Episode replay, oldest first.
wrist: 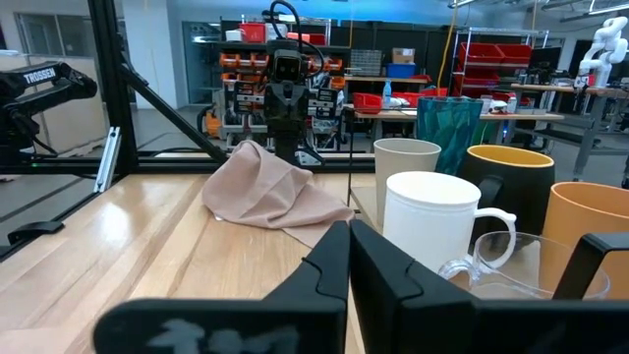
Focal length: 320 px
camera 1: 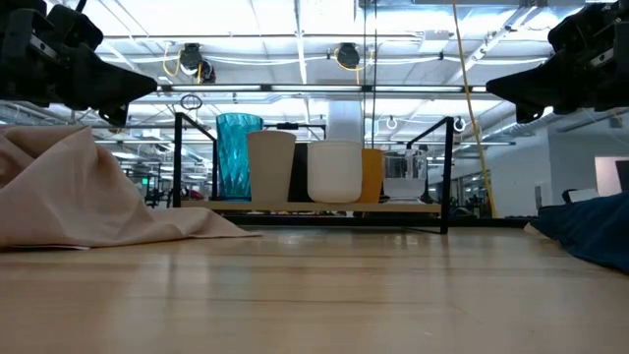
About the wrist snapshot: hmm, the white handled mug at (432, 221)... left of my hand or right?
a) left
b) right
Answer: b
